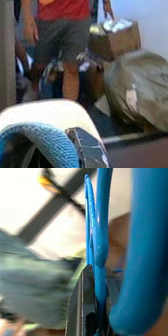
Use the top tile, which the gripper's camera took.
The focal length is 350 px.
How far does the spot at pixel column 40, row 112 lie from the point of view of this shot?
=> 91.0 cm
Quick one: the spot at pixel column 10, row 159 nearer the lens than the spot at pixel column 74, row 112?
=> yes
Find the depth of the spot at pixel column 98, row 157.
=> 8.8 cm
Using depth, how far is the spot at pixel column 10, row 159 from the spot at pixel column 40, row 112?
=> 81.6 cm
